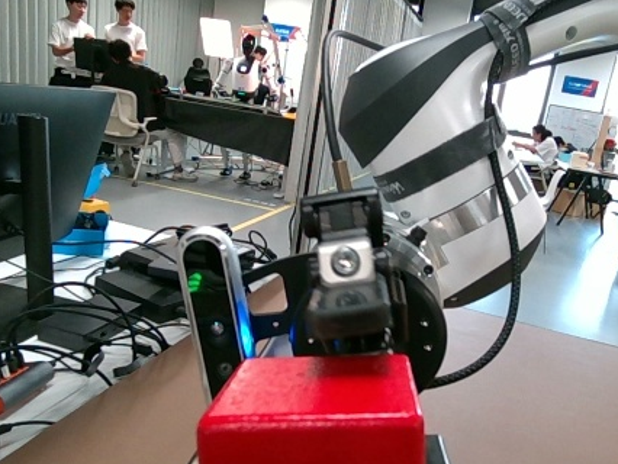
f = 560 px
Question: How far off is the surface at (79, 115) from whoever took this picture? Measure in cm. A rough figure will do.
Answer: 111 cm

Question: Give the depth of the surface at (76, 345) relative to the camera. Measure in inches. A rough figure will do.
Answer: 35 in

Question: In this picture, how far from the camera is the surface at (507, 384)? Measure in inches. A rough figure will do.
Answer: 38 in

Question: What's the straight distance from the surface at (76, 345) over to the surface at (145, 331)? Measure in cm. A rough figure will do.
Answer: 11 cm

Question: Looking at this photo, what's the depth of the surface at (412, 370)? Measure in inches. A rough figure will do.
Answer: 11 in

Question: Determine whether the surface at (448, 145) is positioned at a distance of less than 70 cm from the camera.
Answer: yes

